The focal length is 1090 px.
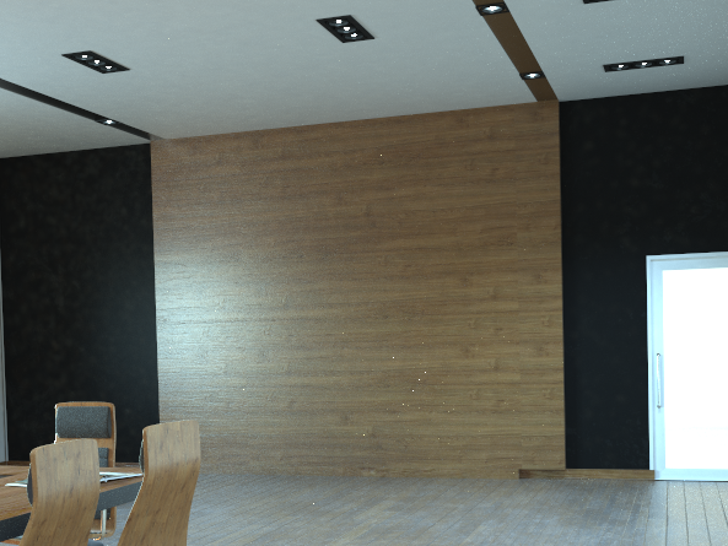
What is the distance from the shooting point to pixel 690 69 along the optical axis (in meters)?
9.97

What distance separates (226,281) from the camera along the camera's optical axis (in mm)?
11843

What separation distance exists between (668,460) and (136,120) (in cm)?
623

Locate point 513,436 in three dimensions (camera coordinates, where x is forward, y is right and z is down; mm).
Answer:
(10903, 1493, 1634)

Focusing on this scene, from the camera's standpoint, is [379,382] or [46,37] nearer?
[46,37]

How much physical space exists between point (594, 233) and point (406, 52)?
3.07 m

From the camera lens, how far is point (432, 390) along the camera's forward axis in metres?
11.1

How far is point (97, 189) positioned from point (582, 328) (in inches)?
222

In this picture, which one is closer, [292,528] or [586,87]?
[292,528]

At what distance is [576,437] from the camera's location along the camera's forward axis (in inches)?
427

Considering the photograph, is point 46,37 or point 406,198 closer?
point 46,37

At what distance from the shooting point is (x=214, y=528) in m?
8.27

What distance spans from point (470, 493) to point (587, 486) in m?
1.17

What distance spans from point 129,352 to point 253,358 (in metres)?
1.57

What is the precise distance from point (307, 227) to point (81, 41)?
3971 millimetres

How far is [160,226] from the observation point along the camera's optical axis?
1209cm

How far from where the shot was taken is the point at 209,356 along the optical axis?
11852mm

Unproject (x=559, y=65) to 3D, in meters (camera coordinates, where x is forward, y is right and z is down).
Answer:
(9.60, 1.64, -1.74)

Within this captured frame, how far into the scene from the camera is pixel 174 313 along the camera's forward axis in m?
12.0

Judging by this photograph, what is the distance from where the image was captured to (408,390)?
36.8 feet

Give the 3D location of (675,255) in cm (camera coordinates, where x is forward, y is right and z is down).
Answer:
(1066, 295, -15)

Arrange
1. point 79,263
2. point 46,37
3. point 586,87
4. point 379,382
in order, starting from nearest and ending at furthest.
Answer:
1. point 46,37
2. point 586,87
3. point 379,382
4. point 79,263

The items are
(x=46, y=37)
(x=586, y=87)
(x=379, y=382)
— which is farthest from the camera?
(x=379, y=382)
